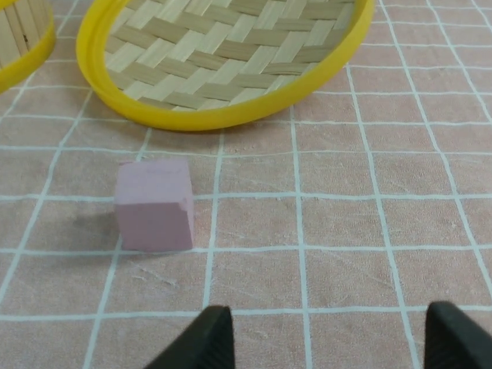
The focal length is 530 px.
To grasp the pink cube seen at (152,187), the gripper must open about 0.04m.
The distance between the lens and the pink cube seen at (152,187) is 0.26m.
